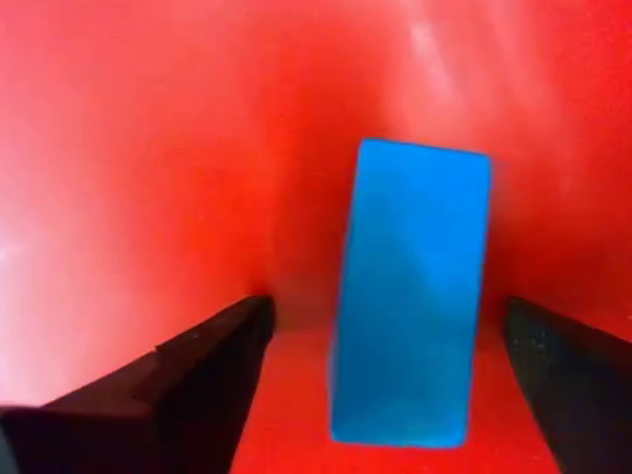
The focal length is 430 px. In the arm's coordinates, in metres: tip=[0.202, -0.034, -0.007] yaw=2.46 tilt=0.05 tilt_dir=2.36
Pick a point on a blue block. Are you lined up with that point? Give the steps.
Blue block: at (408, 292)
Going straight down, the gripper lands at: (385, 315)
Gap right in the image ≈ 0.002 m
Gap up in the image ≈ 0.017 m
Image right, in the arm's axes = (cos(yaw), sin(yaw)) = (cos(2.46), sin(2.46)) = (-0.777, 0.630)
Image up, in the arm's axes = (-sin(yaw), cos(yaw)) = (-0.630, -0.777)
Move = gap right · image right + gap up · image up = 0.002 · (-0.777, 0.630) + 0.017 · (-0.630, -0.777) = (-0.012, -0.012) m
Goal = tip + move = (0.202, -0.034) + (-0.012, -0.012) = (0.190, -0.046) m
Distance to move = √((-0.012)² + (-0.012)²) = 0.017 m
Lined up (within 0.02 m)? 0.017 < 0.02, so yes
